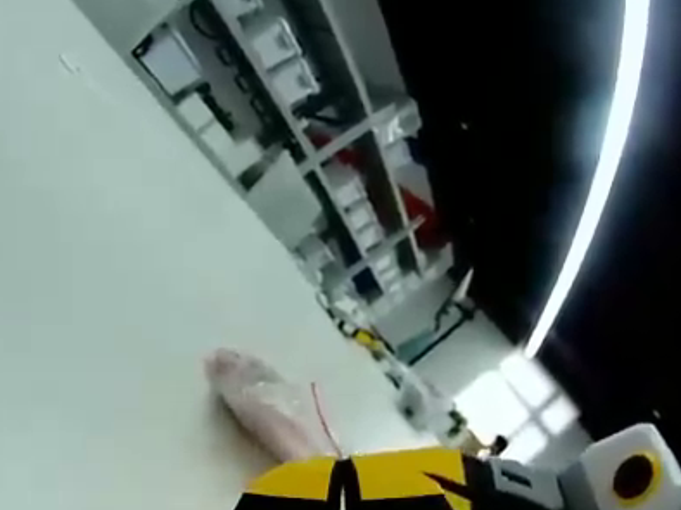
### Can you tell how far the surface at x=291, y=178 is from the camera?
1.6 meters.

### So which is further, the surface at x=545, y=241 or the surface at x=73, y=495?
The surface at x=545, y=241.

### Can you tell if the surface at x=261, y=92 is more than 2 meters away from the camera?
Yes.

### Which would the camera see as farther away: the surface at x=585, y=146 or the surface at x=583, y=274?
The surface at x=583, y=274.

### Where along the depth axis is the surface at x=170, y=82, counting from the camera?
2.0 meters.

